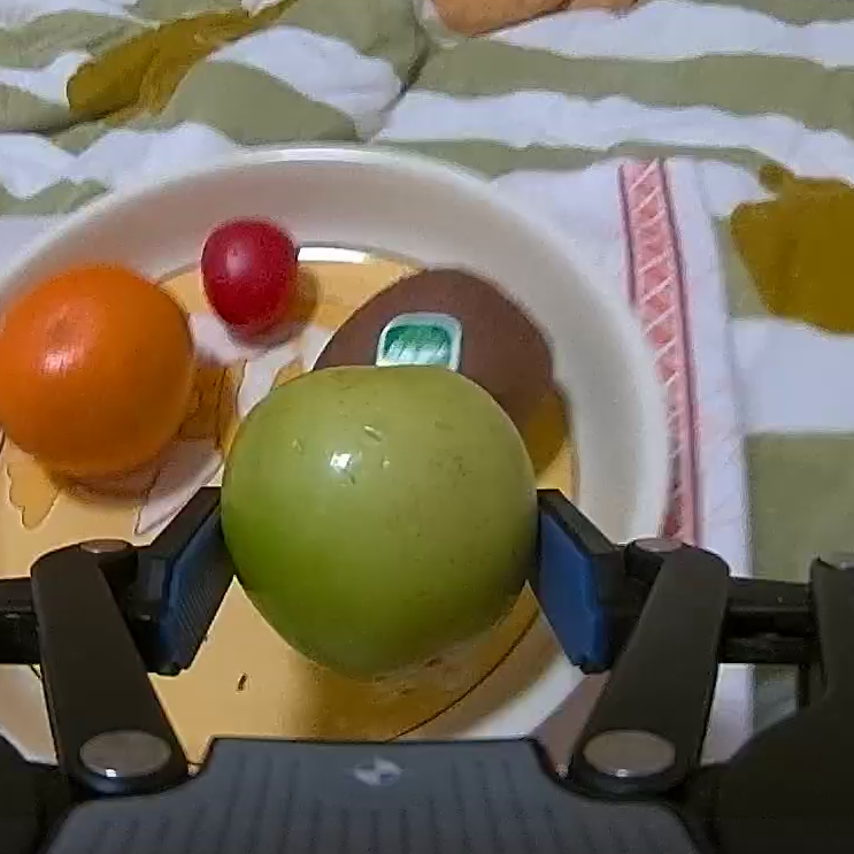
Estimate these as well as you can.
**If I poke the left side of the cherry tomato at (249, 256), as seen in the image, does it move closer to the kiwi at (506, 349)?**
yes

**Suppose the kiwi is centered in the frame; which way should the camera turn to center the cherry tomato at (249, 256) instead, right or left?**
left

